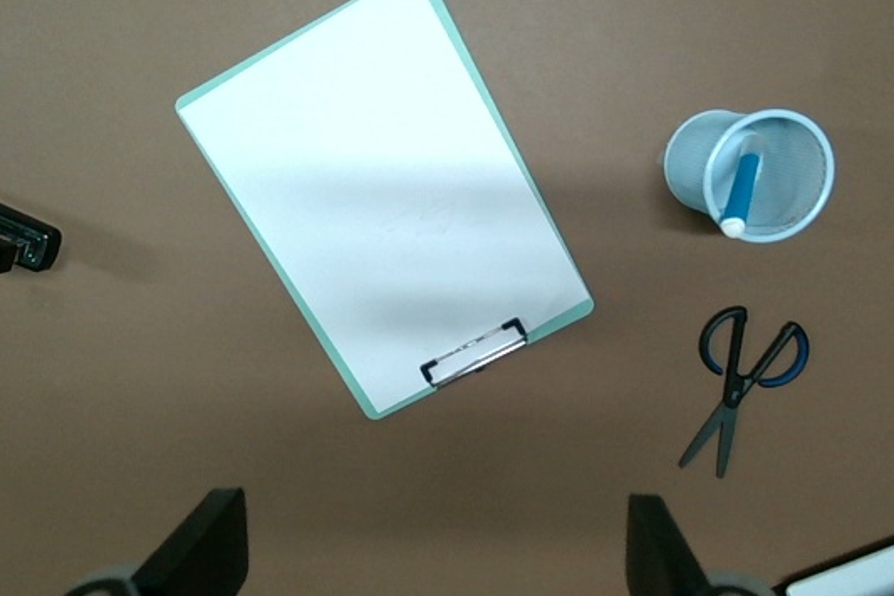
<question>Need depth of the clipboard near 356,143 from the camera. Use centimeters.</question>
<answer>52 cm.</answer>
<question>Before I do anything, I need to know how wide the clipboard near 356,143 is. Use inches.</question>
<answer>9 in.</answer>
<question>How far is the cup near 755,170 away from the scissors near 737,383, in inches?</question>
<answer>8 in.</answer>
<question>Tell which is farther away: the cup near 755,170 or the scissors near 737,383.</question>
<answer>The scissors.</answer>
